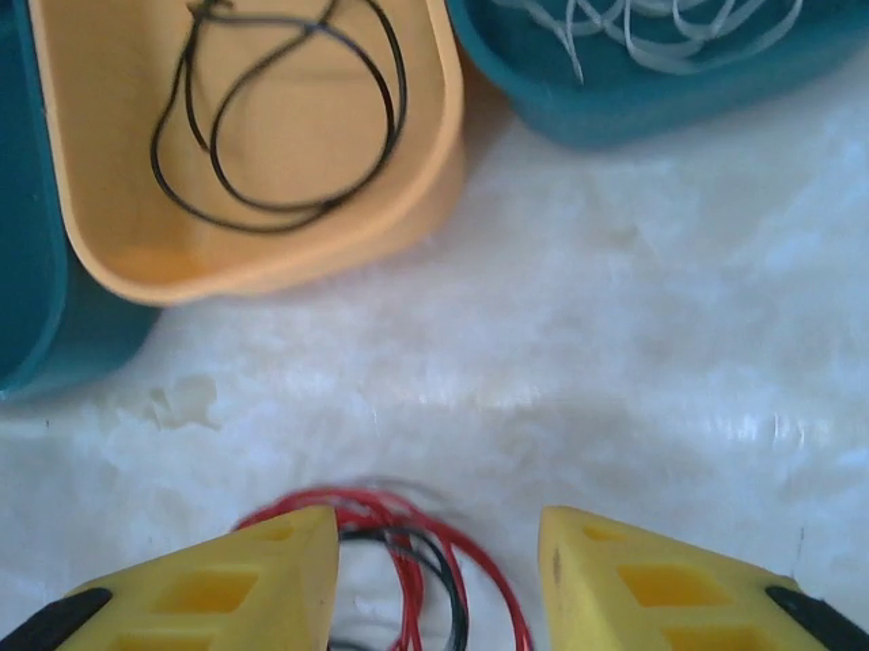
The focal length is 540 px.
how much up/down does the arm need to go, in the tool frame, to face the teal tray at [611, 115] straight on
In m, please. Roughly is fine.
0.06 m up
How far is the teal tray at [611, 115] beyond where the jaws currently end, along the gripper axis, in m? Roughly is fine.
0.11 m
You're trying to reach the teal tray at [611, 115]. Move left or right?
Right
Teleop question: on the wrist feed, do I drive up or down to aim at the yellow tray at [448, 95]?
Up
